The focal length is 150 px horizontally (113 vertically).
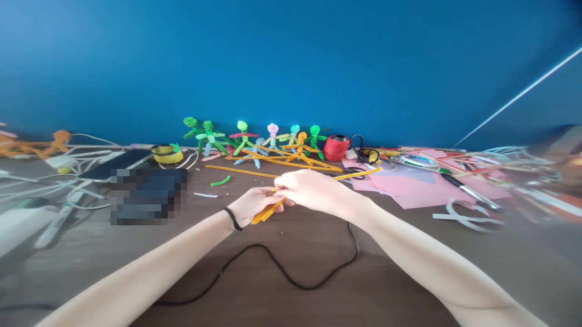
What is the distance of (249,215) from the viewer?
0.216m

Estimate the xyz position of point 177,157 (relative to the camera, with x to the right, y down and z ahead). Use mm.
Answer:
(-290, -28, 388)

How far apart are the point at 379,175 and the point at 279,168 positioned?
27.7 cm

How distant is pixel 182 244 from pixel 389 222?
247mm

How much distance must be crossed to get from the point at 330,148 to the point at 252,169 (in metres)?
0.238

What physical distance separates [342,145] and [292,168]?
0.537 ft

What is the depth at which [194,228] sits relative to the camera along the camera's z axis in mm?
187

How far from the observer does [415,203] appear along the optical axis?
1.066 ft

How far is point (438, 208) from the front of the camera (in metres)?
0.321

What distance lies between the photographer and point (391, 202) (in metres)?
0.326

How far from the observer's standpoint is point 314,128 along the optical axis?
41.3 centimetres

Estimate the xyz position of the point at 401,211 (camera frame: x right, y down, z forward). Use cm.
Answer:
(24.8, 13.3, 31.1)

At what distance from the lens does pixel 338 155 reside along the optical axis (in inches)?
17.14

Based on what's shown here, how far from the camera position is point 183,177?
0.355 m

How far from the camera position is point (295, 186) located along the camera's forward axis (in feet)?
0.592

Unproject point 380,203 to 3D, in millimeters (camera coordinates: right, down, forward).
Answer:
(212, 114, 325)
